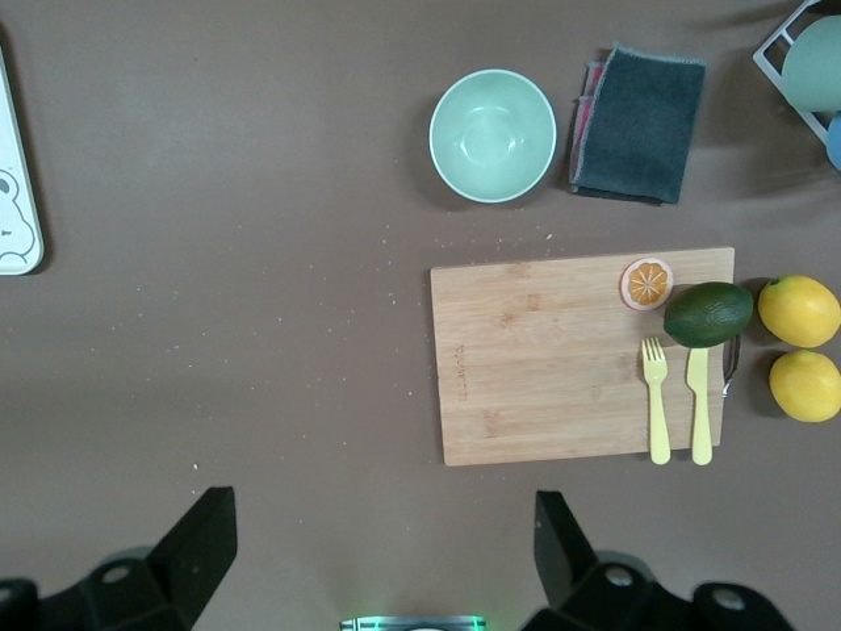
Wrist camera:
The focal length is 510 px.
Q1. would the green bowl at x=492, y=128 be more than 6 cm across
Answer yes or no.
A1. yes

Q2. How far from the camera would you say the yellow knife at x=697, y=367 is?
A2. It's 57.0 cm away.

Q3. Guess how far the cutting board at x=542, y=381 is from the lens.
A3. Its depth is about 57.9 cm.

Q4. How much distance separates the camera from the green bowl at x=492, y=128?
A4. It's roughly 51.4 cm from the lens.

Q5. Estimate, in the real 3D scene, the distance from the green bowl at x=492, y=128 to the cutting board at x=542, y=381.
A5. About 28.1 cm, straight-line.

